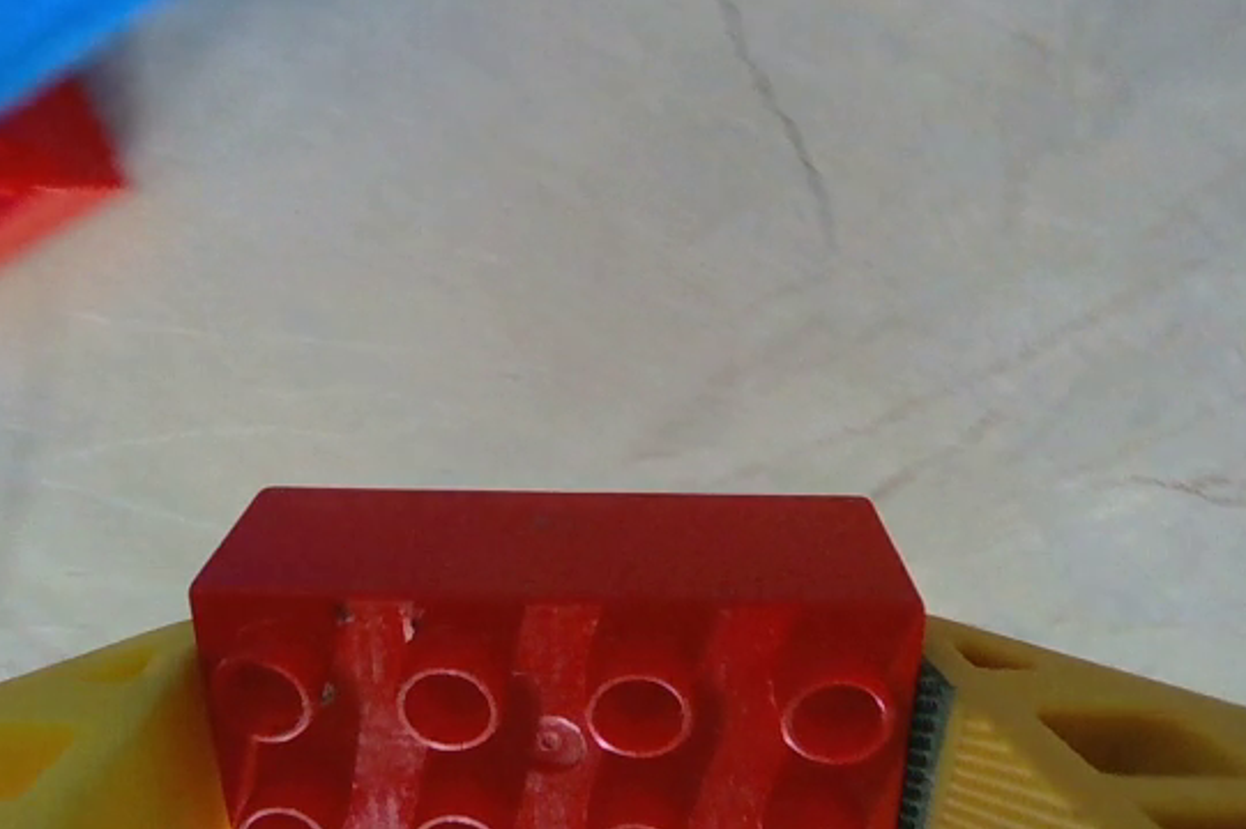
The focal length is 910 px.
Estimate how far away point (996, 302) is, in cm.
14.3
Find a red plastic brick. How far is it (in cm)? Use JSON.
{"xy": [468, 685], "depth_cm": 7.6}
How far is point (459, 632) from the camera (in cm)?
7.6
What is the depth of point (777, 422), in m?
0.15
